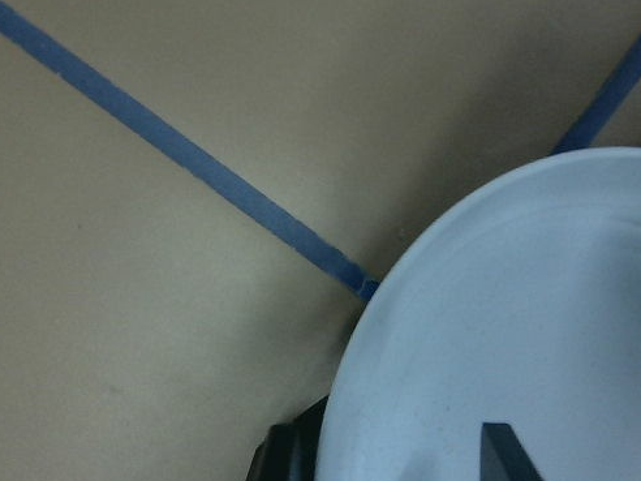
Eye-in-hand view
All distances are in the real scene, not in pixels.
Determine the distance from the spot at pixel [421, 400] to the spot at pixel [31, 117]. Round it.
17 cm
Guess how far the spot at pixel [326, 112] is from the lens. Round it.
22 cm
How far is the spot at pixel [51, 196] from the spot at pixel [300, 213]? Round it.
9 cm
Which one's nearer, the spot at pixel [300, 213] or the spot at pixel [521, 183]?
The spot at pixel [521, 183]
